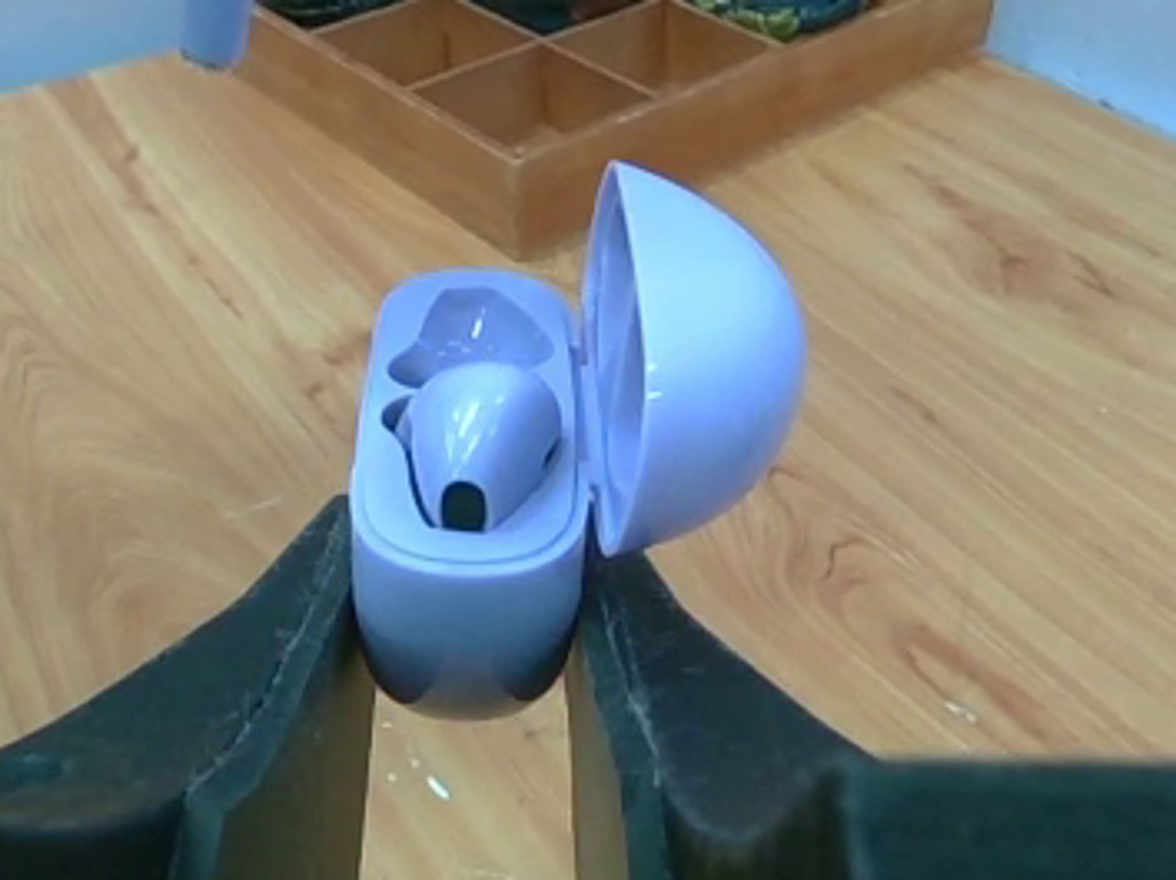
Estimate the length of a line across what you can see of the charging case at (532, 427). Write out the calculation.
True size ≈ 4.6 cm
Edge pixels: (357, 600), (738, 225)
Size in pixels = √((738 - 357)² + (600 - 225)²) = 535 px
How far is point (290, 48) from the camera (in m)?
0.655
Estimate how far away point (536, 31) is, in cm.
65.3
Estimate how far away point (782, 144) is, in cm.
64.9
